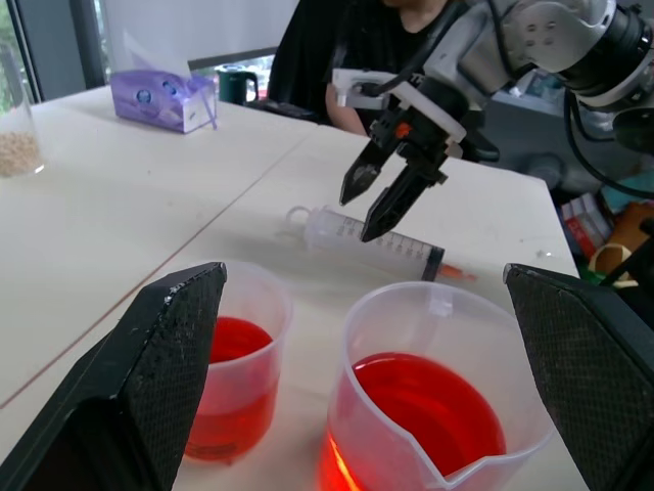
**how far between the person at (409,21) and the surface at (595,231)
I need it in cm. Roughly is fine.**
about 84 centimeters

